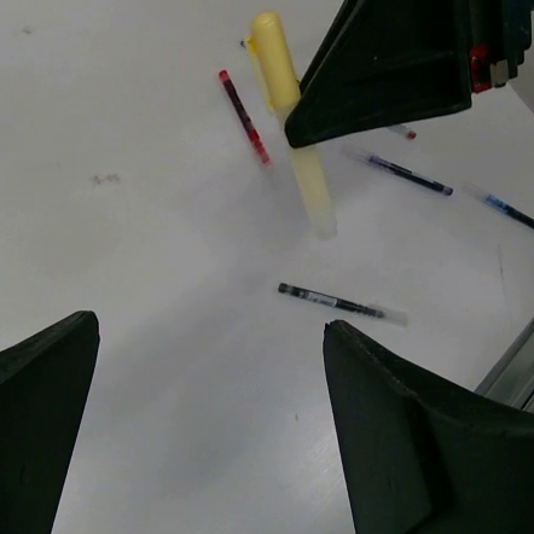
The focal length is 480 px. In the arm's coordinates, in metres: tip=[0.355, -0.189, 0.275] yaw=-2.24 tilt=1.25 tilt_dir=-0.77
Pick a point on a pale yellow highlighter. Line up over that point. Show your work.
Pale yellow highlighter: at (266, 44)
Going straight down, the gripper lands at: (124, 397)
Offset right in the picture ≈ 0.027 m
Offset up in the picture ≈ 0.136 m
Picture right, in the arm's axes = (cos(yaw), sin(yaw)) = (cos(-2.24), sin(-2.24)) = (-0.620, -0.784)
Picture up, in the arm's axes = (-sin(yaw), cos(yaw)) = (0.784, -0.620)
Move = offset right × picture right + offset up × picture up = 0.027 × (-0.620, -0.784) + 0.136 × (0.784, -0.620) = (0.090, -0.105) m
Target = tip + move = (0.355, -0.189) + (0.090, -0.105) = (0.445, -0.294) m
Length of the move = √(0.090² + (-0.105)²) = 0.138 m
Lined up already (within 0.02 m)? 0.138 ≥ 0.02, so no
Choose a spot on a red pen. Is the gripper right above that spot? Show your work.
Red pen: at (225, 80)
Going straight down, the gripper lands at: (124, 397)
Offset right in the picture ≈ 0.075 m
Offset up in the picture ≈ 0.327 m
Picture right, in the arm's axes = (cos(yaw), sin(yaw)) = (cos(-2.24), sin(-2.24)) = (-0.620, -0.784)
Picture up, in the arm's axes = (-sin(yaw), cos(yaw)) = (0.784, -0.620)
Move = offset right × picture right + offset up × picture up = 0.075 × (-0.620, -0.784) + 0.327 × (0.784, -0.620) = (0.210, -0.262) m
Target = tip + move = (0.355, -0.189) + (0.210, -0.262) = (0.565, -0.451) m
Length of the move = √(0.210² + (-0.262)²) = 0.336 m
Lined up (within 0.02 m)? 0.336 ≥ 0.02, so no
